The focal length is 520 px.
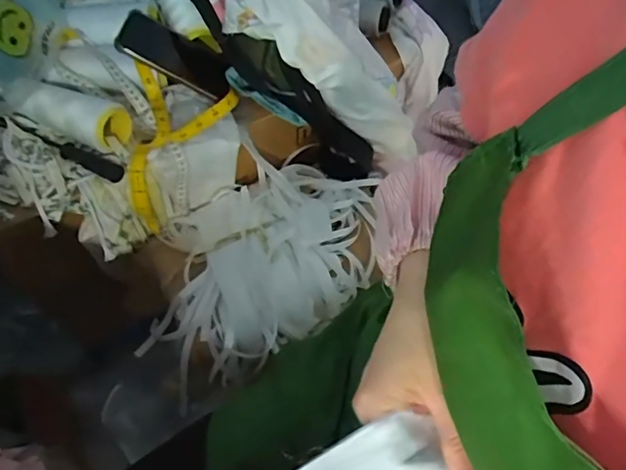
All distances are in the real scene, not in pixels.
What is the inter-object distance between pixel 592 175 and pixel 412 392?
14.9cm

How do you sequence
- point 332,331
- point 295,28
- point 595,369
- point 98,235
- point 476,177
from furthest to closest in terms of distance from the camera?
point 98,235, point 295,28, point 332,331, point 476,177, point 595,369

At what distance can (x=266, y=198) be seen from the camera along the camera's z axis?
0.733m

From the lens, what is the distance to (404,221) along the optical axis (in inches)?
14.03

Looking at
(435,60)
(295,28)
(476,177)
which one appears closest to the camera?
(476,177)

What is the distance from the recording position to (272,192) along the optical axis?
0.738 m

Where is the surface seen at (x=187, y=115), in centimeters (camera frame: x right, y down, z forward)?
(-16.3, -15.5, 67.3)

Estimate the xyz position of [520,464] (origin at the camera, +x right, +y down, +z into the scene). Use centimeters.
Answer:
(8.8, 9.7, 21.9)

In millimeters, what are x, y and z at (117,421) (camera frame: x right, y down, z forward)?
(-396, 377, 1043)

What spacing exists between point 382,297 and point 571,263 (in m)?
0.291

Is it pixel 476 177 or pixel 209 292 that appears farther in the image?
pixel 209 292

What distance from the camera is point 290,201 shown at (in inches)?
28.96

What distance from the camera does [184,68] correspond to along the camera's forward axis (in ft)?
2.456

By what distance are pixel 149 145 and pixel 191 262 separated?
6.47 inches

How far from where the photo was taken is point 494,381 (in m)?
0.229

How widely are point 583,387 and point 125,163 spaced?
1.896 ft

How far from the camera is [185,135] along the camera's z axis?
0.644 m

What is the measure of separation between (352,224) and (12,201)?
435 millimetres

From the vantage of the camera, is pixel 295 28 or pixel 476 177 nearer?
pixel 476 177

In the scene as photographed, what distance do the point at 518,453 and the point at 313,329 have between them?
19.44 inches

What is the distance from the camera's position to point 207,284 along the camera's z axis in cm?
67.7

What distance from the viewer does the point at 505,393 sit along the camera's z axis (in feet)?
0.737
